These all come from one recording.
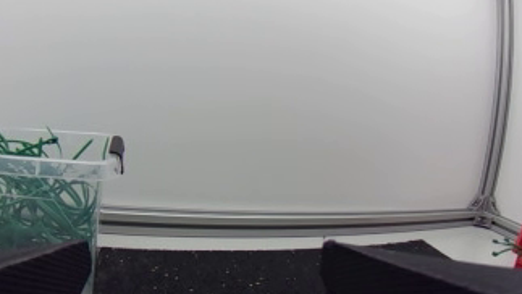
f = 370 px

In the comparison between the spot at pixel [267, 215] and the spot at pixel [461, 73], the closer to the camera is the spot at pixel [267, 215].
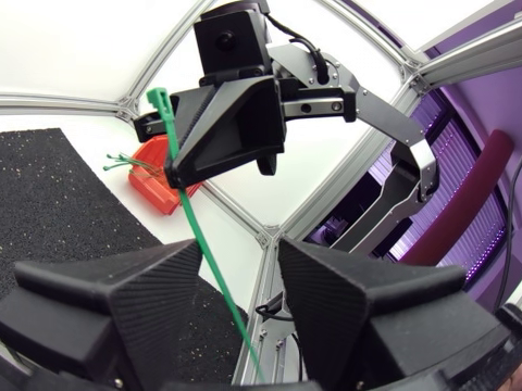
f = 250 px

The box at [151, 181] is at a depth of 48 centimetres.
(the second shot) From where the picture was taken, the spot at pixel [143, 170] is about 47 centimetres away.
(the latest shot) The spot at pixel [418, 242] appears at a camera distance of 193 centimetres.
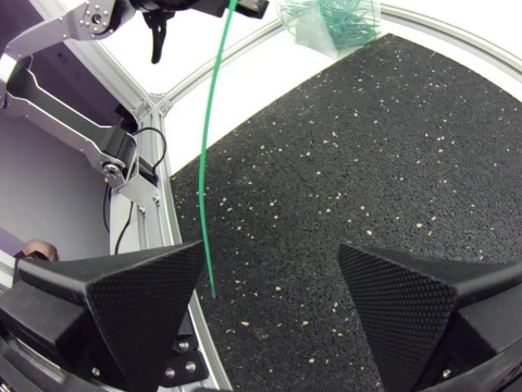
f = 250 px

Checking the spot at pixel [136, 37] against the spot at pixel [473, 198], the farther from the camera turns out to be the spot at pixel [136, 37].
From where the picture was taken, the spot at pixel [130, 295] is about 6 centimetres away.
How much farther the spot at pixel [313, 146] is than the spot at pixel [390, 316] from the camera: 29 centimetres.
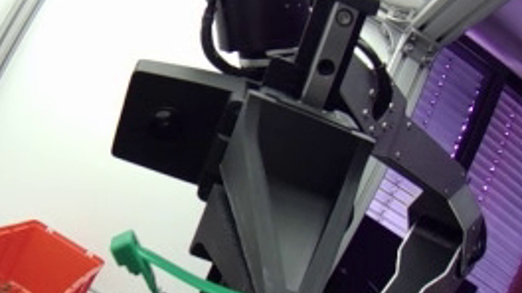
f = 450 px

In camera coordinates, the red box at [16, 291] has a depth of 63 centimetres.
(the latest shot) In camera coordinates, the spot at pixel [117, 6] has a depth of 83 centimetres.
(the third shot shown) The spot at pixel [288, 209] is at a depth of 32 centimetres.
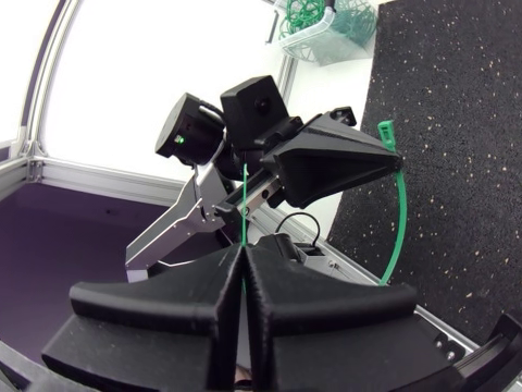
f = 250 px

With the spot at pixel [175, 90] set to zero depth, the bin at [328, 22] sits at -29 centimetres.
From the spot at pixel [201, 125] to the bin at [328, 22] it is 34 centimetres.
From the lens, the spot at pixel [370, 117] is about 46 centimetres away.
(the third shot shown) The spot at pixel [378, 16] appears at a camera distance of 39 centimetres.
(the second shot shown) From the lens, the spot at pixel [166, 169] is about 9 centimetres away.
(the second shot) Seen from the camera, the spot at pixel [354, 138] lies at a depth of 73 centimetres.
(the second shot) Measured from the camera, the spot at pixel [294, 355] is 40 centimetres away.
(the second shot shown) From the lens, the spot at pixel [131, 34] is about 53 centimetres away.
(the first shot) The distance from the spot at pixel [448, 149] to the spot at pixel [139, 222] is 75 centimetres.
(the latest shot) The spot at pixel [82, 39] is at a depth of 47 centimetres.
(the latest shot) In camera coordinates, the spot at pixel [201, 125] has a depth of 22 centimetres.
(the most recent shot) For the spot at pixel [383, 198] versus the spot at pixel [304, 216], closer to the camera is the spot at pixel [383, 198].
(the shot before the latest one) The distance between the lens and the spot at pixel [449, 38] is 76 centimetres.
